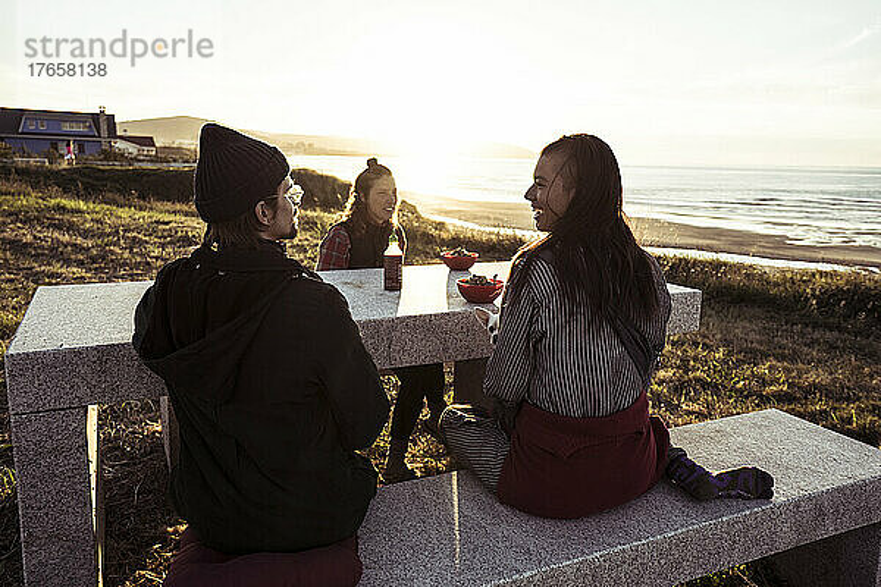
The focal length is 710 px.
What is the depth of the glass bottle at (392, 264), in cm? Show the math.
Edge pixels: (394, 230), (392, 291)
Real size ≈ 28.2 cm
Apparent size = √((394 − 392)² + (291 − 230)²) = 61 px
Depth = focal length × real size ÷ apparent size = 710 × 28.2 ÷ 61 = 328.2 cm
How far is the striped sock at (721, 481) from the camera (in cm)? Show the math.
Edge pixels: (665, 466), (773, 495)
Real size ≈ 37.1 cm
Apparent size = √((773 − 665)² + (495 − 466)²) = 112 px
Depth = focal length × real size ÷ apparent size = 710 × 37.1 ÷ 112 = 235.2 cm
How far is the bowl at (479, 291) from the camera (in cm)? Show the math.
Edge pixels: (456, 286), (504, 286)
Real size ≈ 20.6 cm
Apparent size = 504 − 456 = 48 px
Depth = focal length × real size ÷ apparent size = 710 × 20.6 ÷ 48 = 304.7 cm
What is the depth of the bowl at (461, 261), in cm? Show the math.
Edge pixels: (441, 258), (477, 260)
Real size ≈ 20.3 cm
Apparent size = √((477 − 441)² + (260 − 258)²) = 36 px
Depth = focal length × real size ÷ apparent size = 710 × 20.3 ÷ 36 = 400.4 cm
